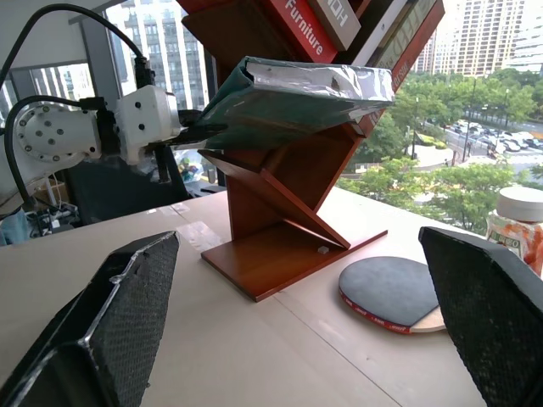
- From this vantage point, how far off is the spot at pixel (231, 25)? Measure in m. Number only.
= 0.361
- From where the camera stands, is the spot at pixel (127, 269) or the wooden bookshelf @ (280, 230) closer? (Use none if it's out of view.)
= spot at pixel (127, 269)
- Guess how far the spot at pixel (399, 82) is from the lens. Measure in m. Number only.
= 0.375
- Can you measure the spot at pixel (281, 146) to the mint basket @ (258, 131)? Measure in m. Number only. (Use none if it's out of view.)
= none
